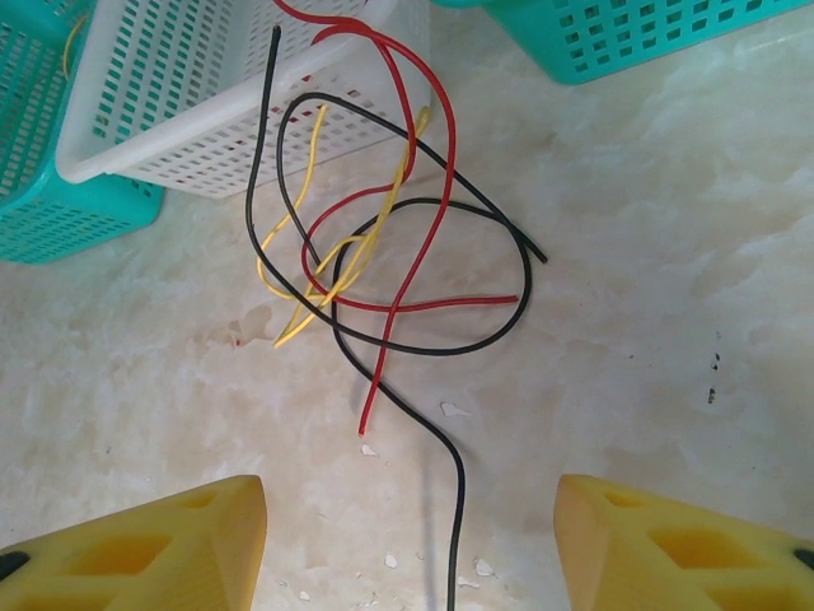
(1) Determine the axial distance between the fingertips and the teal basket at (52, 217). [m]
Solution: The teal basket at (52, 217) is 0.319 m ahead.
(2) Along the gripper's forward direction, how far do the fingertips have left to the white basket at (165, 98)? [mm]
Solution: That'd be 353 mm.
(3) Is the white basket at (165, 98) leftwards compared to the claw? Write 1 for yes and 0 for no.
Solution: 1
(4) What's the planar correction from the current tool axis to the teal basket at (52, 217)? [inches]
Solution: It's 11.1 in left and 1.2 in down in the gripper's frame.
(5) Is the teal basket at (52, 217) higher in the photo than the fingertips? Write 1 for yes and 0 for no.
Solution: 1.
